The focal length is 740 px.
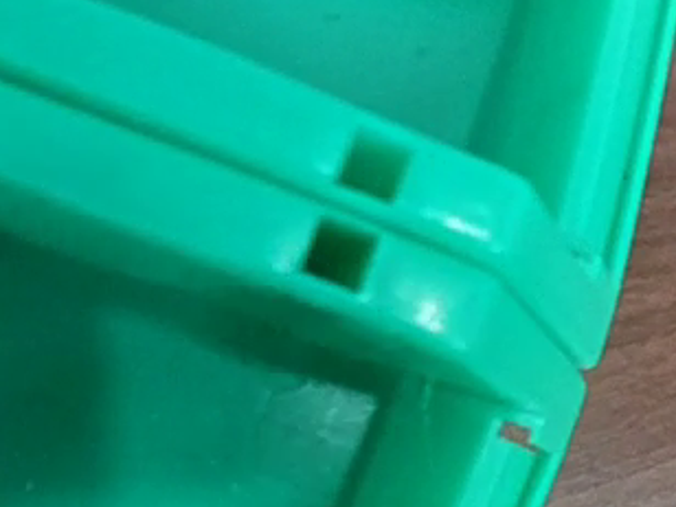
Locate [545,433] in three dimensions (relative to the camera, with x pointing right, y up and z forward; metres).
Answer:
(0.033, -0.029, 0.114)

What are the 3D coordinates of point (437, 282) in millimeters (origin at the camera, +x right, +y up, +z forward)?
(11, -3, 77)

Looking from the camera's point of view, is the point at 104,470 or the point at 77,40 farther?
the point at 104,470

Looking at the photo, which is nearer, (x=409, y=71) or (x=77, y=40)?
(x=77, y=40)

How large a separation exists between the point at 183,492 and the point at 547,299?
0.295ft

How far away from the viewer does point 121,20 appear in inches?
2.87

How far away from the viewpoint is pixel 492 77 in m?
0.165

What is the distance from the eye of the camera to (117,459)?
14.3 cm

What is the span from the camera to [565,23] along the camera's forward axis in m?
0.146

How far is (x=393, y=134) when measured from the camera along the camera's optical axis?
0.253 feet

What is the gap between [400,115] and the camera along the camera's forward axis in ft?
0.526

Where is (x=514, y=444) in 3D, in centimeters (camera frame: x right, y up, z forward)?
(2.8, -3.0, 11.2)

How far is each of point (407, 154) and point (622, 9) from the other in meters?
0.073

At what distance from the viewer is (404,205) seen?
76 mm

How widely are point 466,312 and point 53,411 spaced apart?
0.329 feet

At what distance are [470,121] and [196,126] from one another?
0.333ft

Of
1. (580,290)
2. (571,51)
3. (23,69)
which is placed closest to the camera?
(23,69)

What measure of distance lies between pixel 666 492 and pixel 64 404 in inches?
5.56

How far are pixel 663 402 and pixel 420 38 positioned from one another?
104 mm

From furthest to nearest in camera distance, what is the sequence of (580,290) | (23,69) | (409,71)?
(409,71)
(580,290)
(23,69)

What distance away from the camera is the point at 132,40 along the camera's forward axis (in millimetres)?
73

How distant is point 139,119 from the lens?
0.072 metres

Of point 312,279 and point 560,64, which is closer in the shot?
point 312,279
